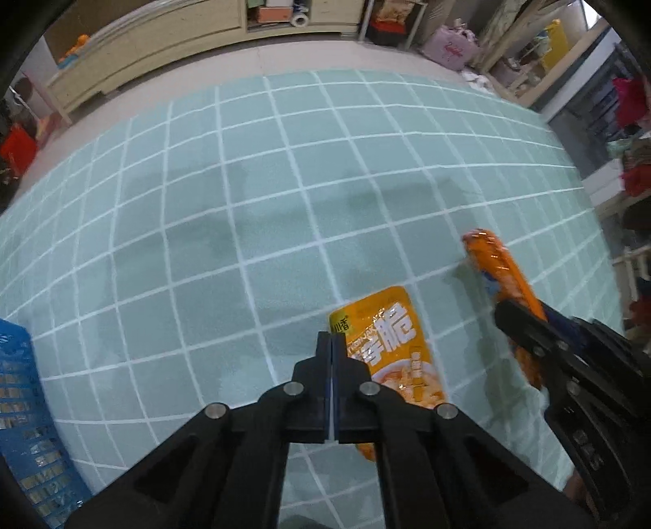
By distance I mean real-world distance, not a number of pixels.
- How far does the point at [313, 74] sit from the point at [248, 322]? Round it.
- 0.24 m
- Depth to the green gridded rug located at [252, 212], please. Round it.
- 0.15 m
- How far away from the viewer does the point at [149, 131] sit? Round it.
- 0.16 m
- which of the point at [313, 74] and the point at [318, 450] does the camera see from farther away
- The point at [313, 74]
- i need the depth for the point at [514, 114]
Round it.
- 0.25 m
